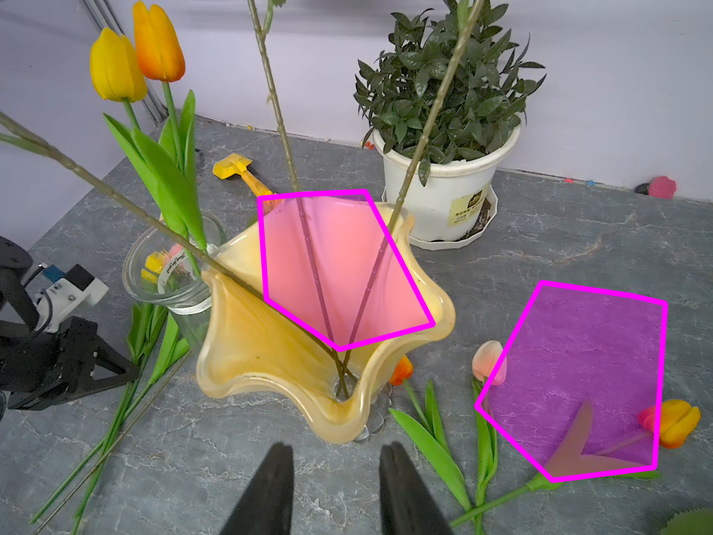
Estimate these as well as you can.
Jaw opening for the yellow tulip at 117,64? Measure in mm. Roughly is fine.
35 millimetres
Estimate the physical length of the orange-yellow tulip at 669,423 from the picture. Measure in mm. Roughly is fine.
44 millimetres
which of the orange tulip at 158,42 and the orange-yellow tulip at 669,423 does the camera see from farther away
The orange-yellow tulip
